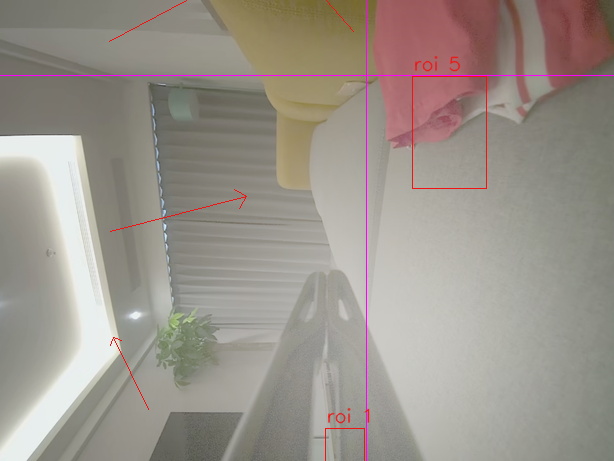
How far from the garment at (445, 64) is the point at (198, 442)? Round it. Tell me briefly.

It comes to 3.2m.

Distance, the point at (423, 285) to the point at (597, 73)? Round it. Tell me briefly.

It's about 0.2m.

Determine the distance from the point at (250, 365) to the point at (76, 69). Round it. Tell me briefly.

Close to 3.3m.

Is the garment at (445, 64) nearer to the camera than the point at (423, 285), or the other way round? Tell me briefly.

Should be the garment at (445, 64).

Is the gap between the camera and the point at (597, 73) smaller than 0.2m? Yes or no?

Yes

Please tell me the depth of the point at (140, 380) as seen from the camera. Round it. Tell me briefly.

Approximately 3.4m.

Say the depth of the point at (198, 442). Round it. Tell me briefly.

Somewhere near 2.5m.

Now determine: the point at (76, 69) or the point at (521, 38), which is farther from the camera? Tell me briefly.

Probably the point at (76, 69).

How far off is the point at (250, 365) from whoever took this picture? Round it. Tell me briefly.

The depth is 3.6m.

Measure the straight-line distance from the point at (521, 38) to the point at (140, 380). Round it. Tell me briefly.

Looks like 4.1m.

